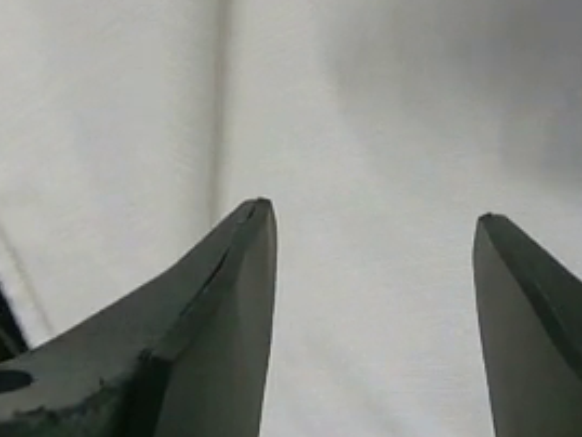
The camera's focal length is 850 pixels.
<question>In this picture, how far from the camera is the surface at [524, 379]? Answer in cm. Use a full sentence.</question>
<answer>The surface at [524, 379] is at a depth of 9.9 cm.</answer>
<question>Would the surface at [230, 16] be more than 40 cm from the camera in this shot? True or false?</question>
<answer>False</answer>
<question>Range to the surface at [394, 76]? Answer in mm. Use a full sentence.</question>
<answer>The distance between the lens and the surface at [394, 76] is 163 mm.</answer>
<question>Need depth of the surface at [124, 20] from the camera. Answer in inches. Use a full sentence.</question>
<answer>Seen from the camera, the surface at [124, 20] lies at a depth of 7.6 in.</answer>
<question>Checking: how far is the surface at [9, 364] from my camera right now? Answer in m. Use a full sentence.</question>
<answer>The distance from the camera to the surface at [9, 364] is 0.087 m.</answer>
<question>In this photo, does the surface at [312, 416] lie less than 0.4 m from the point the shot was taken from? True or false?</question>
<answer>True</answer>
